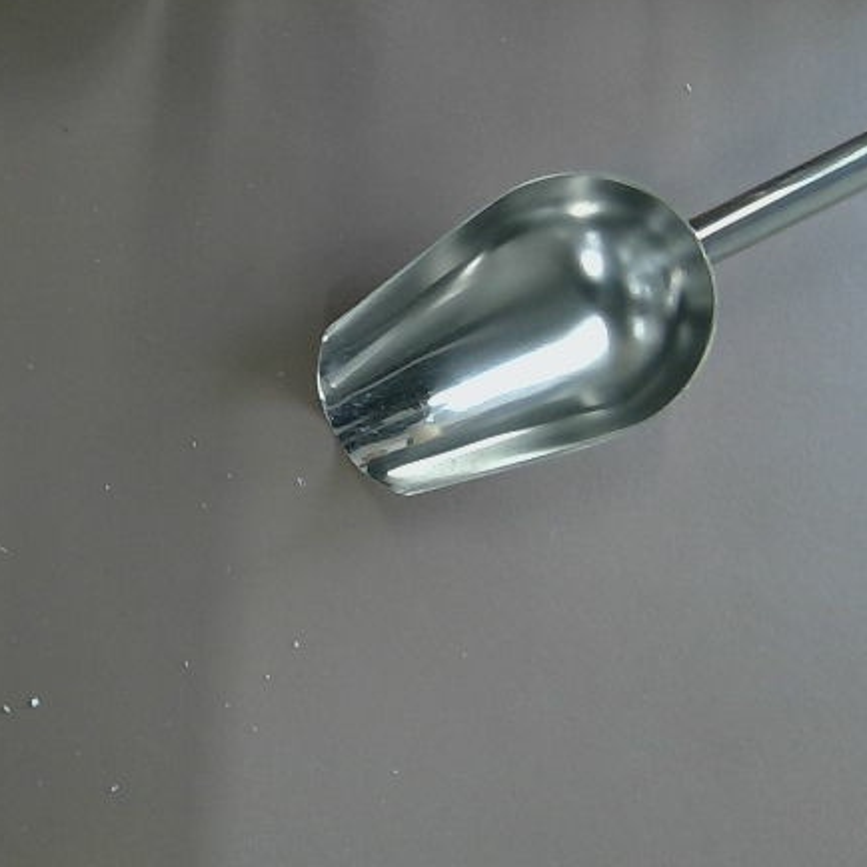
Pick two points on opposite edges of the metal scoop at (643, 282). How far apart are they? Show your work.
Physical size ≈ 8.2 cm
Edge pixels: (589, 174), (691, 378)
Size in the image = √((691 − 589)² + (378 − 174)²) = 228 px
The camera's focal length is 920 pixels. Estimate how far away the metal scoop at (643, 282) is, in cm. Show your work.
Depth = focal length × physical size / size in the image = 920 × 8.2 / 228 = 33.1 cm
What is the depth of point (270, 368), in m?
0.37
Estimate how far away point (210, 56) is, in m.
0.38
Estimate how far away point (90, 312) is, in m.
0.37
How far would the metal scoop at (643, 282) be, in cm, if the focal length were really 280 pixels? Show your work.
Depth = focal length × physical size / size in the image = 280 × 8.2 / 228 = 10.1 cm
